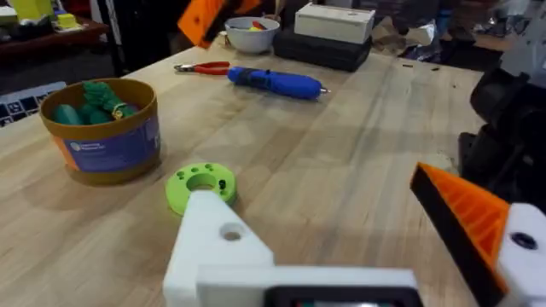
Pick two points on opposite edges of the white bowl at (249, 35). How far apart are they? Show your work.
Real size ≈ 13.1 cm
Opposite edges: (226, 34), (275, 34)
Size in the image = 275 - 226 = 49 px
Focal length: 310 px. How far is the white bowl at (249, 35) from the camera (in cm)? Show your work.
Depth = focal length × real size / size in the image = 310 × 13.1 / 49 = 82.9 cm
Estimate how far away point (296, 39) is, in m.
0.811
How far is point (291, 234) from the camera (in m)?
0.361
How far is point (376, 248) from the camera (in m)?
0.350
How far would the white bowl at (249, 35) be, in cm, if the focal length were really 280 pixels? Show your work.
Depth = focal length × real size / size in the image = 280 × 13.1 / 49 = 74.9 cm
